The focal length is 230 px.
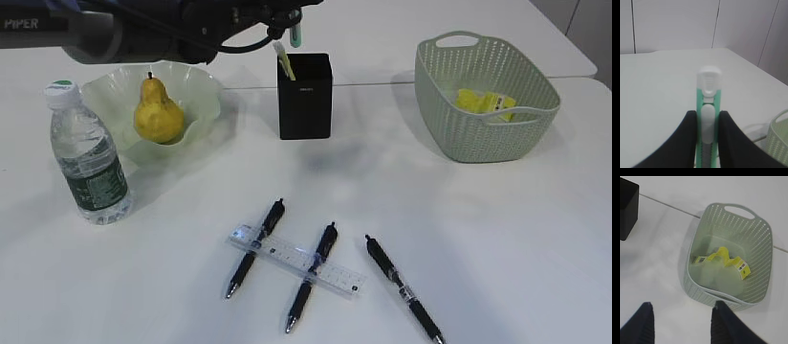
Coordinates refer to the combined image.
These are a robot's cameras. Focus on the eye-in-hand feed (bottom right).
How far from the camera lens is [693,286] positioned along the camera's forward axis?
1.281ft

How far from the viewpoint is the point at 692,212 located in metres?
0.58

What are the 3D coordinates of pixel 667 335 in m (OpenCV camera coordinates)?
(-0.066, 0.138, 0.411)

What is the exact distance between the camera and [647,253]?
48.4 cm

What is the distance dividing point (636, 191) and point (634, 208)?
0.04m

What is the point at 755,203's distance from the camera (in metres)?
0.65

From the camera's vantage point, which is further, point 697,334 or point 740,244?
point 740,244

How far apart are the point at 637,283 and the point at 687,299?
0.340 feet

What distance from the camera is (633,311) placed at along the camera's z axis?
416 mm

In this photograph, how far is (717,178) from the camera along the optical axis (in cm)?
66.8

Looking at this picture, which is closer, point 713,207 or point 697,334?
point 697,334

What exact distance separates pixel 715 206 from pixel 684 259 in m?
0.13

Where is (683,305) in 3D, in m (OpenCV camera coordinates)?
(-0.041, 0.089, 0.448)

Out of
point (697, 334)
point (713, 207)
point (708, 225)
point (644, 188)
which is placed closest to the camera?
point (697, 334)

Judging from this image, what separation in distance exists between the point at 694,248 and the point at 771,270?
0.543ft

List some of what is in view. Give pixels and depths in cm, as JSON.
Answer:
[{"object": "waste paper", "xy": [724, 251], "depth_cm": 50.0}, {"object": "basket", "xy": [757, 227], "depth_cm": 50.8}]

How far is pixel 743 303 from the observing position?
0.38 metres

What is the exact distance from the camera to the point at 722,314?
101 mm
